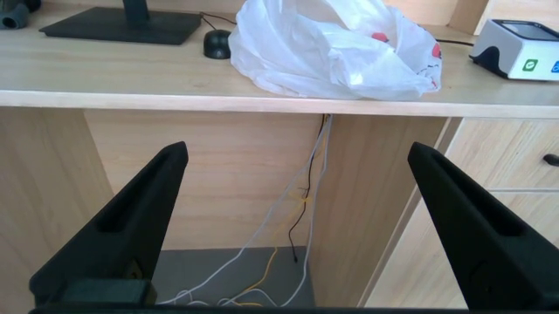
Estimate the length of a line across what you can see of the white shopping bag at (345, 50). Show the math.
Physical size ≈ 29.3 cm
Edges: (231, 50), (439, 50)
Apparent size = 439 - 231 = 208 px
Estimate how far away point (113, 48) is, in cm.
43.2
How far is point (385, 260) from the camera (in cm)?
55.4
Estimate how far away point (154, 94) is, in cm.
32.5
